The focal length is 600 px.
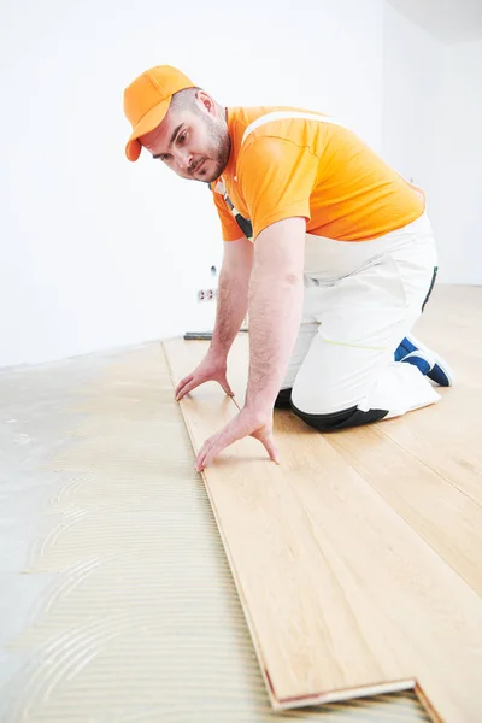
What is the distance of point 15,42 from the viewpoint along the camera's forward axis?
2.66m

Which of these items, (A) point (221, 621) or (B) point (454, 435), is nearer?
(A) point (221, 621)

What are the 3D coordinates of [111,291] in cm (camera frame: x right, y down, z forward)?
(-70, -38, 323)

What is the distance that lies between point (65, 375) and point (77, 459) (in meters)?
1.11

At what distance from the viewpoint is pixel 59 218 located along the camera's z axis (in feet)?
9.59

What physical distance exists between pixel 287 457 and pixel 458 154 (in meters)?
5.94

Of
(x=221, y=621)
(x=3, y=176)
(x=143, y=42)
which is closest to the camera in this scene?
(x=221, y=621)

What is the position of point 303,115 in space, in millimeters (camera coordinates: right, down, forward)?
(166, -661, 1598)

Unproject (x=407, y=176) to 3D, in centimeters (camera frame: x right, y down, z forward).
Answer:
(175, -194, 626)

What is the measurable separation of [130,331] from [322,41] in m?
2.53

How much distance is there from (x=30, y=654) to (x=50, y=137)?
2.53 m

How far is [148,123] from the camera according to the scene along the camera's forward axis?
1502 mm

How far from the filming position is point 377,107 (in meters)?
4.63

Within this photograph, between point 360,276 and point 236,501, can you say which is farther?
point 360,276

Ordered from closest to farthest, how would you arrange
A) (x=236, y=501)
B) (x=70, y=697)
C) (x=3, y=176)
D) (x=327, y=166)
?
(x=70, y=697) < (x=236, y=501) < (x=327, y=166) < (x=3, y=176)

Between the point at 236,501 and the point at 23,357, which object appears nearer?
the point at 236,501

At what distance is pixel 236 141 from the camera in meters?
1.62

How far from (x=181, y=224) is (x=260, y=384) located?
2342 millimetres

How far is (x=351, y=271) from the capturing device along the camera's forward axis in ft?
6.29

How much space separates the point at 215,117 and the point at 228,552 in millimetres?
1106

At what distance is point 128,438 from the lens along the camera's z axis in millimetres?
1845

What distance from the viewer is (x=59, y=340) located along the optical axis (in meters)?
3.02

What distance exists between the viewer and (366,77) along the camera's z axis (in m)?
4.53
